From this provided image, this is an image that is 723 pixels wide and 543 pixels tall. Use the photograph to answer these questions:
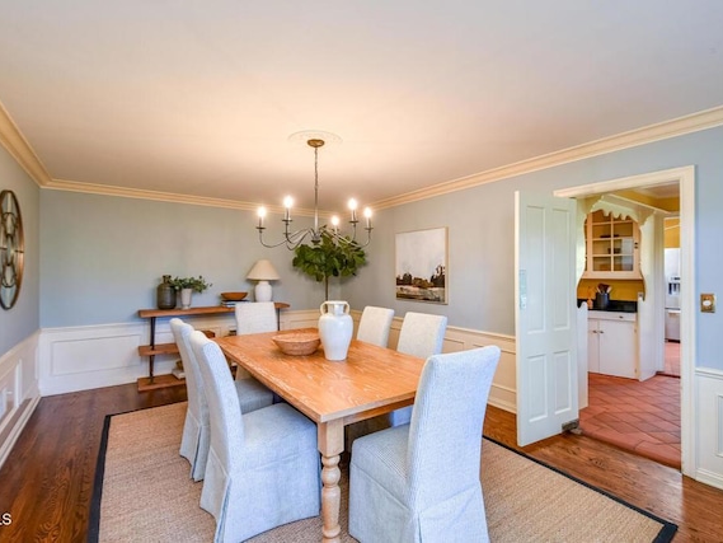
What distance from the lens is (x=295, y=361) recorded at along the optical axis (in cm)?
234

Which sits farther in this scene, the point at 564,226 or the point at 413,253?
the point at 413,253

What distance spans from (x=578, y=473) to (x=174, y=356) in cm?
432

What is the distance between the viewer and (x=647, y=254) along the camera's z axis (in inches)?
181

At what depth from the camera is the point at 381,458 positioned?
165 centimetres

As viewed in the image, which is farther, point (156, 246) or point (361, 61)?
point (156, 246)

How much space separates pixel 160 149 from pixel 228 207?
6.66 feet

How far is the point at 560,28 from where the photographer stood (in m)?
1.47

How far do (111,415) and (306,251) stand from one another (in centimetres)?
277

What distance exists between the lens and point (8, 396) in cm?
272

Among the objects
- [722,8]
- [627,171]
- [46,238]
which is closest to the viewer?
[722,8]

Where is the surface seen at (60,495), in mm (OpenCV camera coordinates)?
(-1737, 1290, 2109)

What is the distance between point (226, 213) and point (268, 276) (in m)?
1.02

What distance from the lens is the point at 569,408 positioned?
2.98 metres

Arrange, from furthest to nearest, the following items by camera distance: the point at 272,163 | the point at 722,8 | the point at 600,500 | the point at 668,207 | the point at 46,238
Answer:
the point at 668,207 → the point at 46,238 → the point at 272,163 → the point at 600,500 → the point at 722,8

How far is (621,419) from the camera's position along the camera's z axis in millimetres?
3237

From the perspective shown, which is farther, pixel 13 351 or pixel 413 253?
pixel 413 253

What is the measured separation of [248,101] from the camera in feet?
6.83

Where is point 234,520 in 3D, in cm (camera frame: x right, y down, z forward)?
(-59, 116, 170)

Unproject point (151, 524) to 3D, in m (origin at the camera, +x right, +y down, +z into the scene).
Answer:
(-1.07, 1.29, 1.86)

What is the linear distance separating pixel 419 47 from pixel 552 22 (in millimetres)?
521

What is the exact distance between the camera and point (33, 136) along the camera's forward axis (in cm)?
261

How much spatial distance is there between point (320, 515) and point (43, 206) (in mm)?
4151
